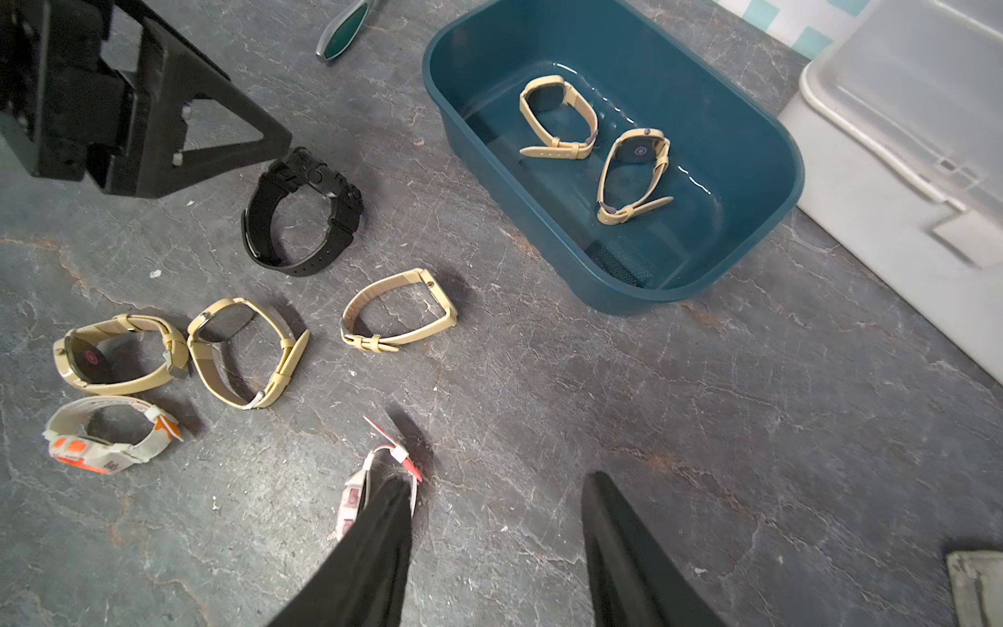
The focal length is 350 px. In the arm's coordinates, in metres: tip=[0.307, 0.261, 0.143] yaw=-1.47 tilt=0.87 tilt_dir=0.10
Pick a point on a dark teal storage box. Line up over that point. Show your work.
Dark teal storage box: pixel (733, 179)
Spot straight below the gripper: (493, 485)
Offset right in the image ~ 0.173 m
Offset up in the image ~ 0.194 m
Image right, in the arm's axes = (cos(yaw), sin(yaw)) = (cos(-1.47), sin(-1.47)) = (0.101, -0.995)
Image up, in the arm's axes = (-sin(yaw), cos(yaw)) = (0.995, 0.101)
Move = offset right * image right + offset up * image up = 0.173 * (0.101, -0.995) + 0.194 * (0.995, 0.101) = (0.211, -0.153) m
Goal = tip + move = (0.307, 0.261) + (0.211, -0.153) = (0.518, 0.108) m
Distance to move = sqrt(0.211**2 + (-0.153)**2) = 0.261 m
Lined up before the move (within 0.02 m)? 0.261 >= 0.02, so no
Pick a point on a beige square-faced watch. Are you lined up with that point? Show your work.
Beige square-faced watch: pixel (381, 345)
Spot straight below the gripper: (493, 485)
Offset right in the image ~ -0.074 m
Offset up in the image ~ 0.076 m
Image right, in the arm's axes = (cos(yaw), sin(yaw)) = (cos(-1.47), sin(-1.47)) = (0.101, -0.995)
Image up, in the arm's axes = (-sin(yaw), cos(yaw)) = (0.995, 0.101)
Move = offset right * image right + offset up * image up = -0.074 * (0.101, -0.995) + 0.076 * (0.995, 0.101) = (0.068, 0.081) m
Goal = tip + move = (0.307, 0.261) + (0.068, 0.081) = (0.375, 0.342) m
Distance to move = sqrt(0.068**2 + 0.081**2) = 0.106 m
Lined up (within 0.02 m)? 0.106 >= 0.02, so no
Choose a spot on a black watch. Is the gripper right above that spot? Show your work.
Black watch: pixel (298, 171)
Spot straight below the gripper: (493, 485)
Offset right in the image ~ -0.137 m
Offset up in the image ~ 0.181 m
Image right, in the arm's axes = (cos(yaw), sin(yaw)) = (cos(-1.47), sin(-1.47)) = (0.101, -0.995)
Image up, in the arm's axes = (-sin(yaw), cos(yaw)) = (0.995, 0.101)
Move = offset right * image right + offset up * image up = -0.137 * (0.101, -0.995) + 0.181 * (0.995, 0.101) = (0.166, 0.155) m
Goal = tip + move = (0.307, 0.261) + (0.166, 0.155) = (0.473, 0.416) m
Distance to move = sqrt(0.166**2 + 0.155**2) = 0.227 m
Lined up (within 0.02 m)? 0.227 >= 0.02, so no
